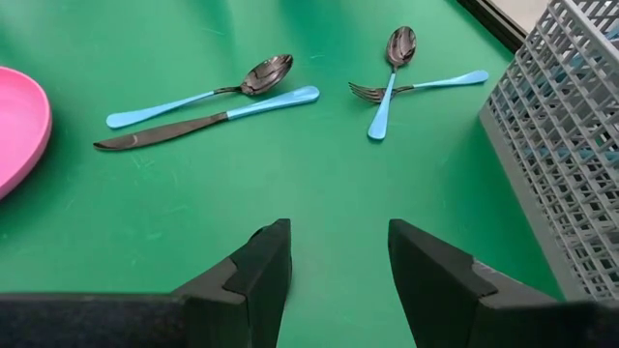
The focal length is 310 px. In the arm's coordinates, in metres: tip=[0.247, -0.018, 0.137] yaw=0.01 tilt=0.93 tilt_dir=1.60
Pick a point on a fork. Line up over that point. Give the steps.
Fork: at (372, 95)
Spot straight below the gripper: (332, 306)
Offset right in the picture ≈ 0.053 m
Offset up in the picture ≈ 0.215 m
Picture right, in the arm's axes = (cos(yaw), sin(yaw)) = (cos(0.01), sin(0.01)) = (1.000, 0.010)
Picture up, in the arm's axes = (-sin(yaw), cos(yaw)) = (-0.010, 1.000)
Move = offset right × picture right + offset up × picture up = 0.053 × (1.000, 0.010) + 0.215 × (-0.010, 1.000) = (0.051, 0.216) m
Target = tip + move = (0.247, -0.018) + (0.051, 0.216) = (0.298, 0.198) m
Distance to move = √(0.051² + 0.216²) = 0.222 m
Lined up before moving (within 0.02 m)? 0.222 ≥ 0.02, so no
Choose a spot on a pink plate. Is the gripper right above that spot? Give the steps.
Pink plate: at (24, 104)
Spot straight below the gripper: (332, 306)
Offset right in the picture ≈ -0.301 m
Offset up in the picture ≈ 0.183 m
Picture right, in the arm's axes = (cos(yaw), sin(yaw)) = (cos(0.01), sin(0.01)) = (1.000, 0.010)
Picture up, in the arm's axes = (-sin(yaw), cos(yaw)) = (-0.010, 1.000)
Move = offset right × picture right + offset up × picture up = -0.301 × (1.000, 0.010) + 0.183 × (-0.010, 1.000) = (-0.303, 0.180) m
Target = tip + move = (0.247, -0.018) + (-0.303, 0.180) = (-0.056, 0.162) m
Distance to move = √((-0.303)² + 0.180²) = 0.352 m
Lined up (within 0.02 m)? 0.352 ≥ 0.02, so no
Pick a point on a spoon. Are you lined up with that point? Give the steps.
Spoon: at (269, 72)
Spot straight below the gripper: (332, 306)
Offset right in the picture ≈ -0.059 m
Offset up in the picture ≈ 0.229 m
Picture right, in the arm's axes = (cos(yaw), sin(yaw)) = (cos(0.01), sin(0.01)) = (1.000, 0.010)
Picture up, in the arm's axes = (-sin(yaw), cos(yaw)) = (-0.010, 1.000)
Move = offset right × picture right + offset up × picture up = -0.059 × (1.000, 0.010) + 0.229 × (-0.010, 1.000) = (-0.061, 0.228) m
Target = tip + move = (0.247, -0.018) + (-0.061, 0.228) = (0.186, 0.210) m
Distance to move = √((-0.061)² + 0.228²) = 0.236 m
Lined up (within 0.02 m)? 0.236 ≥ 0.02, so no
